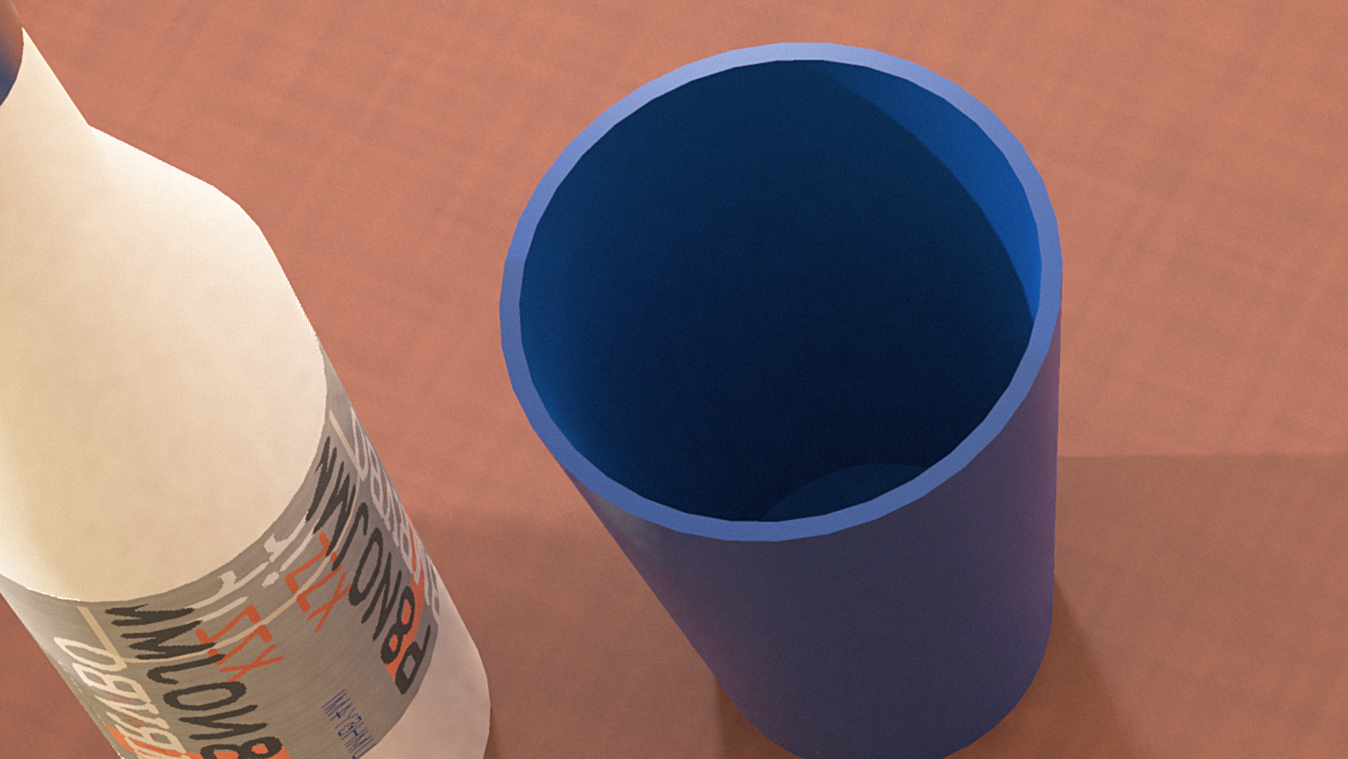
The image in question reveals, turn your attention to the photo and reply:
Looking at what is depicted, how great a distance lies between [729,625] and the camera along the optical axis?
660mm

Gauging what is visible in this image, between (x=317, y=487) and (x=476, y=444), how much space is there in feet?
0.41

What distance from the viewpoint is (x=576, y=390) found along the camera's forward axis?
2.184 feet

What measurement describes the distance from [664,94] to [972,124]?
0.05 m

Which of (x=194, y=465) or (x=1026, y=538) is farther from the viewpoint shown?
(x=1026, y=538)

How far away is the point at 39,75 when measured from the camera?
563 mm

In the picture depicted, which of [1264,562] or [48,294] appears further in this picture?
[1264,562]

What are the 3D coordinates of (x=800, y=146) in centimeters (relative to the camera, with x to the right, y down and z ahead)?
(1.9, -3.6, 67.2)

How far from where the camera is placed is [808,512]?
29.20 inches

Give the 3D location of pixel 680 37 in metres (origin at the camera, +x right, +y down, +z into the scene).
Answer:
(0.001, -0.062, 0.796)

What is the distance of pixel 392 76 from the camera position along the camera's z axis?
803 millimetres

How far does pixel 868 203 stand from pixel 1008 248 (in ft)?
0.10

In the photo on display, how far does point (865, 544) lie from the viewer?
62.3cm

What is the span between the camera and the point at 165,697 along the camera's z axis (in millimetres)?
660

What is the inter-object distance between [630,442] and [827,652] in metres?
0.05

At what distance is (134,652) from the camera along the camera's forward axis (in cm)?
64.5
